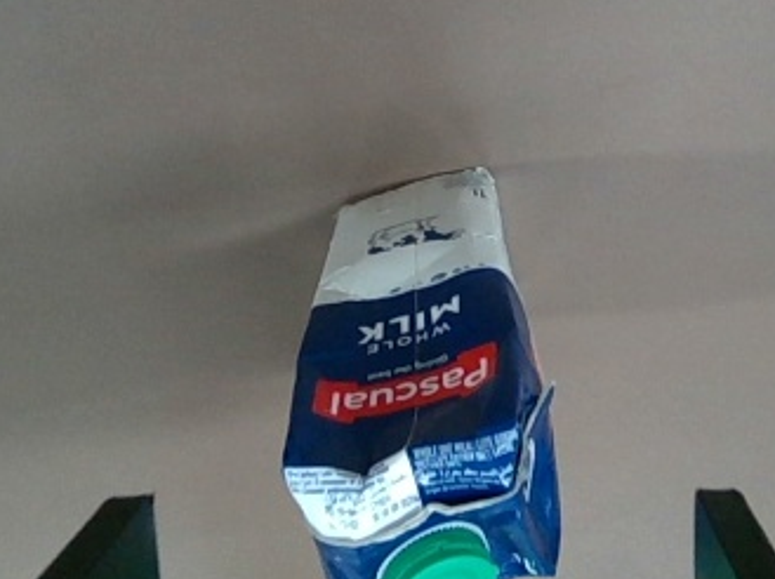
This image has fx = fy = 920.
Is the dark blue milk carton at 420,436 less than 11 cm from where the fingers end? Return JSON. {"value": true}
